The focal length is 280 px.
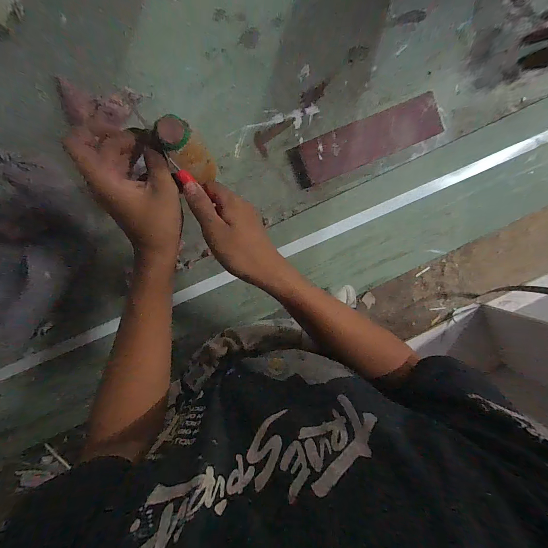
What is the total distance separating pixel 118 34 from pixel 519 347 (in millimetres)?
1696

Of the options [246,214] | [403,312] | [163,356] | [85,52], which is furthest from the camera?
[403,312]

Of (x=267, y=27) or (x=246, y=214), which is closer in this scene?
(x=246, y=214)

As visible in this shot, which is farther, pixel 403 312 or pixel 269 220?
pixel 403 312

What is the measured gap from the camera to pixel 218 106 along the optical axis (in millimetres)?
472

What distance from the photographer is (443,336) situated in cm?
143.2

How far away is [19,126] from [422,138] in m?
0.687

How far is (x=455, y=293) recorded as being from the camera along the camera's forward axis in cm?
144.8

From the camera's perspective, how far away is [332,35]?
47.8cm

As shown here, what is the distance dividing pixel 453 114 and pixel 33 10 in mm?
722

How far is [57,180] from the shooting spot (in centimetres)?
42.1

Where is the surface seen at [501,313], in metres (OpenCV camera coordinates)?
(1.060, 0.186, 1.318)

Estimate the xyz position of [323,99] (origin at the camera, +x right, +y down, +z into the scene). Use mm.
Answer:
(86, -302, 488)

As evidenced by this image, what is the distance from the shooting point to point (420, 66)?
496mm

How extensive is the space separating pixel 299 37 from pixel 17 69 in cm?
46.7

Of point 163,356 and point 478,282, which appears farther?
point 478,282

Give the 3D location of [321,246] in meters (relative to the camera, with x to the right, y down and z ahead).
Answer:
(0.084, -0.050, 0.504)

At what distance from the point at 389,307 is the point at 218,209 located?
52.05 inches

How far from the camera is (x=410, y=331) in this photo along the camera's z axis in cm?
141.9

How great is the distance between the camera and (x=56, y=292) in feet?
1.542

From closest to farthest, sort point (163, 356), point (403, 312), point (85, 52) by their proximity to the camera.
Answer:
point (163, 356), point (85, 52), point (403, 312)

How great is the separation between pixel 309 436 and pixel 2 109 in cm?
66.7

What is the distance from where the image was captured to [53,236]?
44.1 cm
